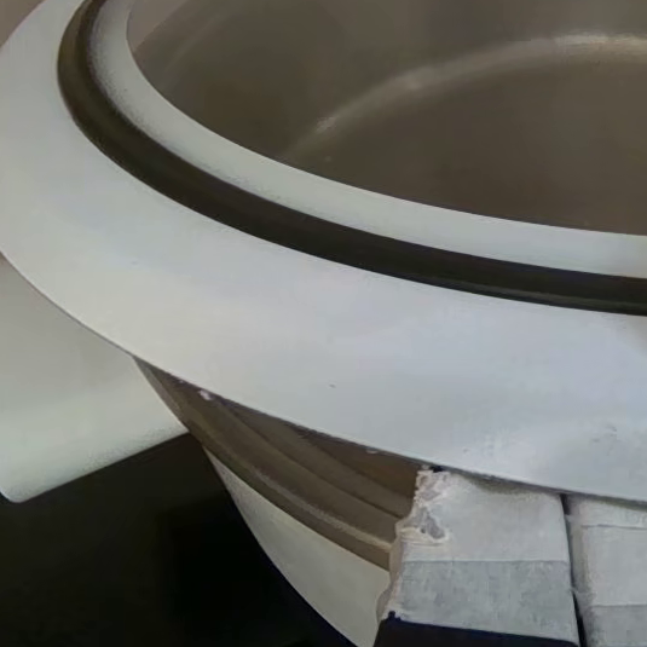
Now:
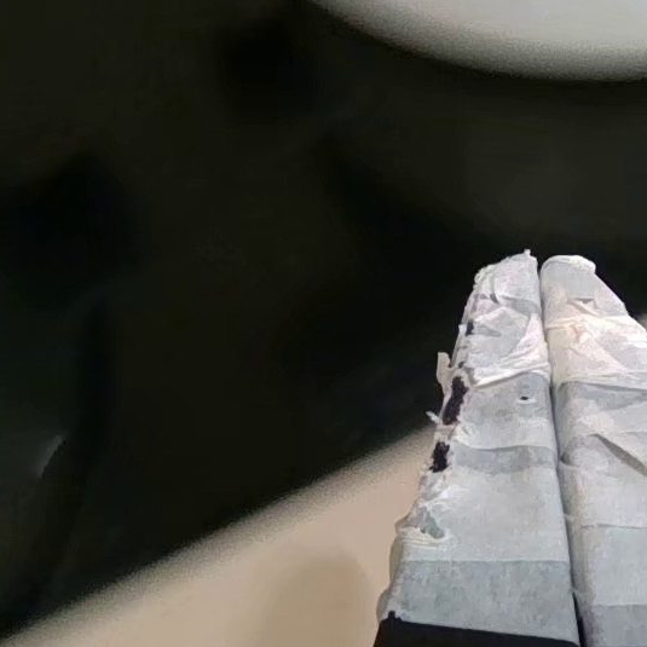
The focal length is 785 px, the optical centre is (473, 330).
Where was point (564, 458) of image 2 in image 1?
moved
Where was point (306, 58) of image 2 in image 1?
[274, 638]
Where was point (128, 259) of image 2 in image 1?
out of view
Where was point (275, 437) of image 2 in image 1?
out of view
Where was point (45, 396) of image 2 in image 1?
out of view
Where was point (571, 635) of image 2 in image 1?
on the gripper
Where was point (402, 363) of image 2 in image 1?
out of view
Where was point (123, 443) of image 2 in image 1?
out of view
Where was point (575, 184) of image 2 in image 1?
out of view
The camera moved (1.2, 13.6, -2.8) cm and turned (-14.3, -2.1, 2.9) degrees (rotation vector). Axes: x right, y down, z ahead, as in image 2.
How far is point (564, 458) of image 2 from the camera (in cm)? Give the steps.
Match in image 1: it moved, so can't triangulate
Depth by eye ≈ 9.4 cm
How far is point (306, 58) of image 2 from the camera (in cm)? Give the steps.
Match in image 1: (274, 638)
Lens distortion: small
Corrected for the turn = (274, 638) rotated by (14.3, 2.1, -2.9) degrees = (326, 435)
Parallax in y = 435 - 58 = 377 px
Pixels from centre = 435 - 330 = 105 px
Depth = (focal length · move down - pixels from centre · move ahead) / parallax = (785 · 13.6 - 105 · (-2.8)) / 377 = (10676 - (-294)) / 377 = 10970 / 377 = 29.1 cm
